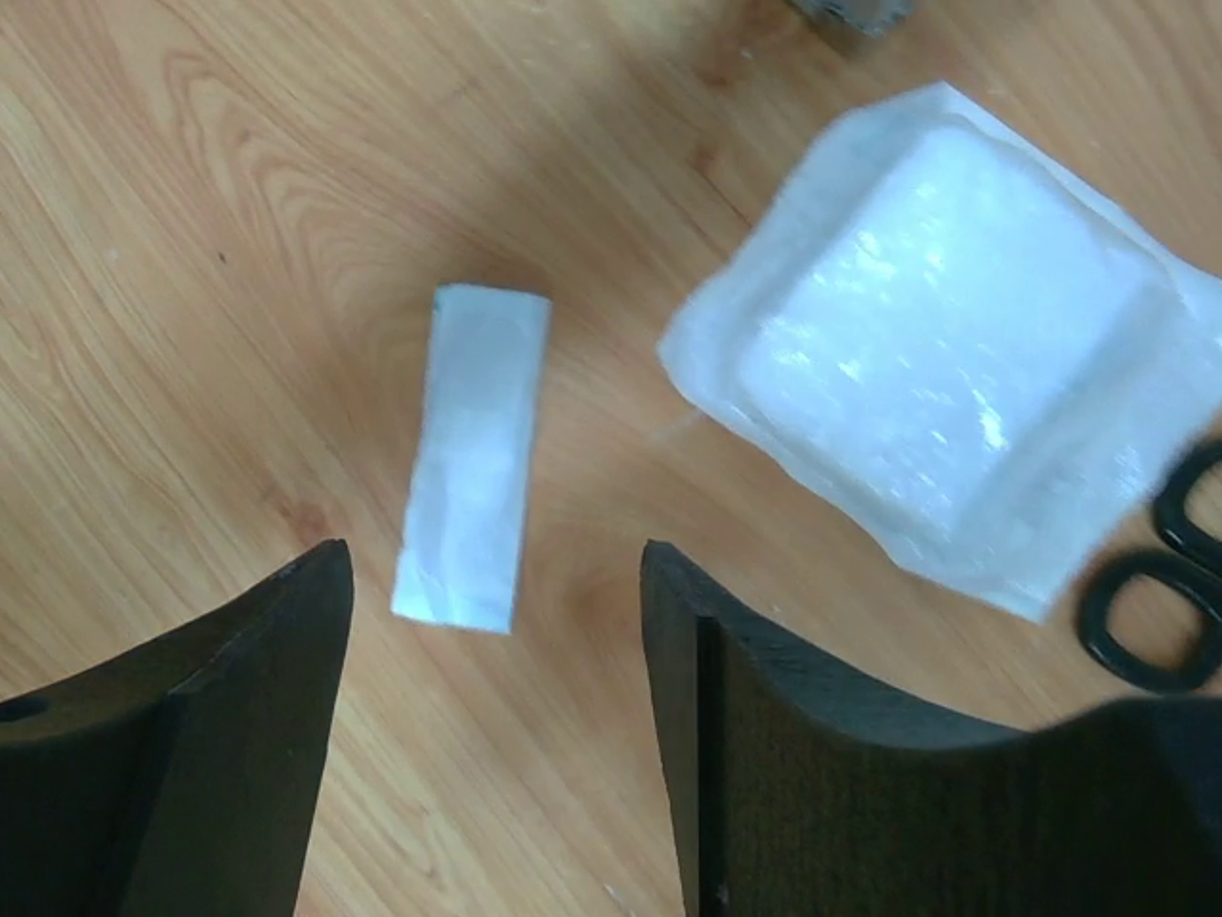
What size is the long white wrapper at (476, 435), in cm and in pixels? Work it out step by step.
Actual size ≈ 8.8 cm
Endpoints: (450, 626), (496, 291)
Size in the image = sqrt((496 - 450)^2 + (626 - 291)^2) = 338 px
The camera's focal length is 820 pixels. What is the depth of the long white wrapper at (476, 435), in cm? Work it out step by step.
Distance = focal length * actual size / size in the image = 820 * 8.8 / 338 = 21.3 cm
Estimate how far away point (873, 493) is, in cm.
18.8
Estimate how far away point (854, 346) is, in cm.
18.7
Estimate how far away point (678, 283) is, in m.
0.207
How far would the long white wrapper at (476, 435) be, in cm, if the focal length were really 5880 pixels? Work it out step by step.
Distance = focal length * actual size / size in the image = 5880 * 8.8 / 338 = 153.1 cm
